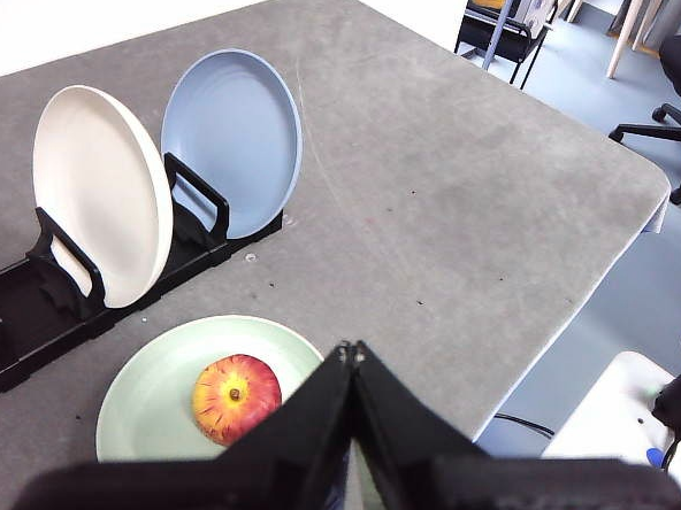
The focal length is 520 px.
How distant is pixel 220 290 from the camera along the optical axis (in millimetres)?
560

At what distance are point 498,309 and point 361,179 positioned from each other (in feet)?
0.81

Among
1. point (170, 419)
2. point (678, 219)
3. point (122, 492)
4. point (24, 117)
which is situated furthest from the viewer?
point (678, 219)

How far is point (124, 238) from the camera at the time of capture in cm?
50.3

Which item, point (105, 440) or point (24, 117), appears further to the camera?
point (24, 117)

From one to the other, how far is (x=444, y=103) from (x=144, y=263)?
554 millimetres

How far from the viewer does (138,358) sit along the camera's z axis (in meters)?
0.48

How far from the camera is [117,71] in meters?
0.79

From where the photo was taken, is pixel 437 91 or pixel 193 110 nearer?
pixel 193 110

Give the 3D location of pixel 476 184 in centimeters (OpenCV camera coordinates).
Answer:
(18.6, -9.7, 70.9)

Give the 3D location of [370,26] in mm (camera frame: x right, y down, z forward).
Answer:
(57, -428, 979)

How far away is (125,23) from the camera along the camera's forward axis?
82.9 cm

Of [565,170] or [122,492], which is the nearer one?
[122,492]

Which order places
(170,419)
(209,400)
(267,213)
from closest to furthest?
1. (209,400)
2. (170,419)
3. (267,213)

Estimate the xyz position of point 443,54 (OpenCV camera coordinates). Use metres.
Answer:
(0.186, -0.362, 0.940)

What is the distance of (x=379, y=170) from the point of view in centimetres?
70.8

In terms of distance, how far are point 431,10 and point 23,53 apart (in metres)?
1.00

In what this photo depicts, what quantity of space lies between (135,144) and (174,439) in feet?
0.83

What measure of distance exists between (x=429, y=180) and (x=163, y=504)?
0.68m

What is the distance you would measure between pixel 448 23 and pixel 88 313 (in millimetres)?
1315

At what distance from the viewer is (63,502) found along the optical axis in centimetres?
5.3

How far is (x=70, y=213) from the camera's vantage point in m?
0.54

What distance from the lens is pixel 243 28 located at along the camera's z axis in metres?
0.92
